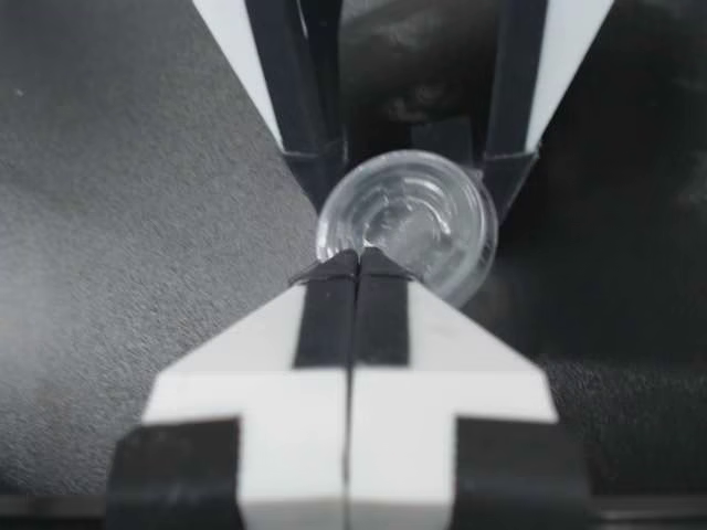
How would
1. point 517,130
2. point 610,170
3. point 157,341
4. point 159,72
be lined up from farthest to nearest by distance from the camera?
point 159,72 > point 157,341 > point 610,170 > point 517,130

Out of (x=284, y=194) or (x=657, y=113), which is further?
(x=284, y=194)

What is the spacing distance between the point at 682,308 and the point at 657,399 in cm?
2.3

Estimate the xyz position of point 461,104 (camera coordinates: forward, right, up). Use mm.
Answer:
(213, 34, 52)

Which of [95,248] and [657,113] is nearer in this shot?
[657,113]

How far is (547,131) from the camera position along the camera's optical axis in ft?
0.661

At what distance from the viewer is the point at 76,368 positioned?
0.764 feet

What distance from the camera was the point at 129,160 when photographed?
256 mm

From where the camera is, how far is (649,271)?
0.584ft

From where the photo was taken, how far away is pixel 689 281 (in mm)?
174

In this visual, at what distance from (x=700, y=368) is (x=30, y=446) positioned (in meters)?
0.201

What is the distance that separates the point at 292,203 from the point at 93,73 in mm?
116

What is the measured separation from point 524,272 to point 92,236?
152 millimetres

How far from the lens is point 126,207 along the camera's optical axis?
249mm

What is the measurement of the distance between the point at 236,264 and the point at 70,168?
9.0 cm

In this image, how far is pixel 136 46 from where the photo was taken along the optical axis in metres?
0.275

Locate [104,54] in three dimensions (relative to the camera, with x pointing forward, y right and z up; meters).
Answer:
(0.281, -0.098, 0.088)

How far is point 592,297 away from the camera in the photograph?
18.1 centimetres

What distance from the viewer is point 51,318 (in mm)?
244

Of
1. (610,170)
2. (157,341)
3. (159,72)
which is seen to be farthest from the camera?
(159,72)

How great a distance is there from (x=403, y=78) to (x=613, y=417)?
121mm

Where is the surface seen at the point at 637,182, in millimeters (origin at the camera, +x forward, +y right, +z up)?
(186, 76, 25)

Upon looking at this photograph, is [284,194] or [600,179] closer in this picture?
[600,179]
